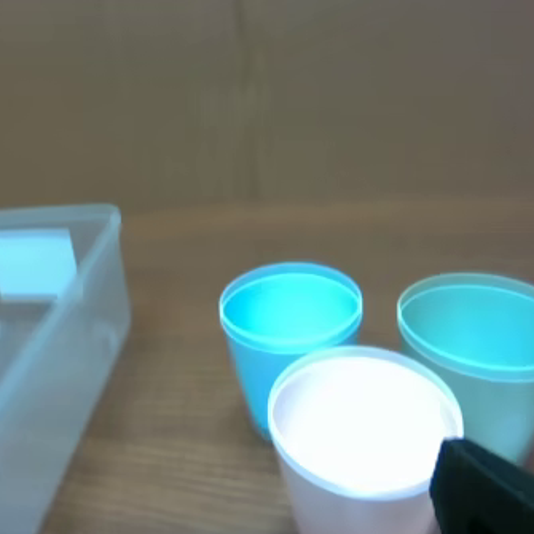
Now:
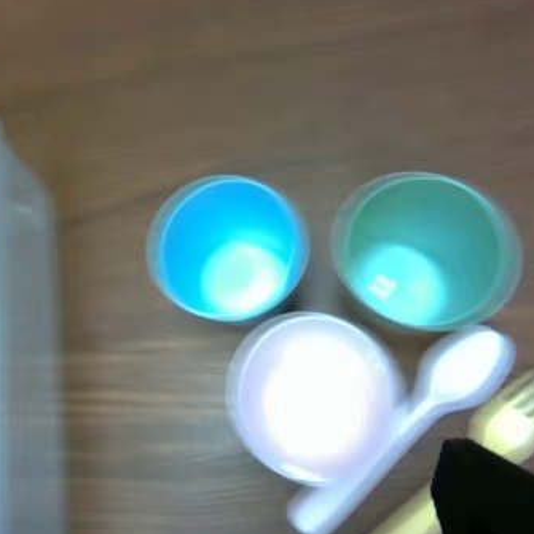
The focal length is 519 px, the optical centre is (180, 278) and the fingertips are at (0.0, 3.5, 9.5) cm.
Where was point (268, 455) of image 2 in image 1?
[294, 460]
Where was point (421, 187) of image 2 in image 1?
[474, 293]
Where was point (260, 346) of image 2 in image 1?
[307, 369]
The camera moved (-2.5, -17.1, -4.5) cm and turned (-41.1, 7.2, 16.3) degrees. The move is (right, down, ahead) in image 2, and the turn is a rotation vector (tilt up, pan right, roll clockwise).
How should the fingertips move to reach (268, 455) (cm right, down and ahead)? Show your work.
Match in image 1: (294, 460)
Lens distortion: small
Without the rotation = (294, 460) rotated by (41.1, -7.2, -16.3) degrees = (219, 44)
Shift in y = 44 - 455 = -411 px
Pixels from centre = 44 - 278 = -234 px
Depth = (focal length * move down - pixels from centre * move ahead) / shift = (519 * (-17.1) - (-234) * (-4.5)) / (-411) = (-8874.9 - 1053) / (-411) = -9927.9 / (-411) = 24.2 cm
Right of the camera = (x - centre x) * depth / focal length = (268 - 180) * 24.2 / 519 = 4.1 cm
Down from the camera = (y - centre y) * depth / focal length = (455 - 278) * 24.2 / 519 = 8.3 cm
From the fingertips = (right, down, depth) - fingertips = (4.1, 8.3, 24.2) - (0.0, 3.5, 9.5) = (4.1, 4.8, 14.7) cm
Is that point where the fingertips would close? no
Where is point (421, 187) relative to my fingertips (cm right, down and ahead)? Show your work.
Match in image 1: (474, 293)
Lens distortion: small
Without the rotation = (474, 293) rotated by (41.1, -7.2, -16.3) degrees = (405, -242)
Shift in y = -242 - 187 = -429 px
Pixels from centre = -242 - 278 = -520 px
Depth = (focal length * move down - pixels from centre * move ahead) / shift = (519 * (-17.1) - (-520) * (-4.5)) / (-429) = (-8874.9 - 2340) / (-429) = -11214.9 / (-429) = 26.1 cm
Right of the camera = (x - centre x) * depth / focal length = (421 - 180) * 26.1 / 519 = 12.1 cm
Down from the camera = (y - centre y) * depth / focal length = (187 - 278) * 26.1 / 519 = -4.6 cm
From the fingertips = (right, down, depth) - fingertips = (12.1, -4.6, 26.1) - (0.0, 3.5, 9.5) = (12.1, -8.1, 16.6) cm
Is that point where the fingertips would close? no
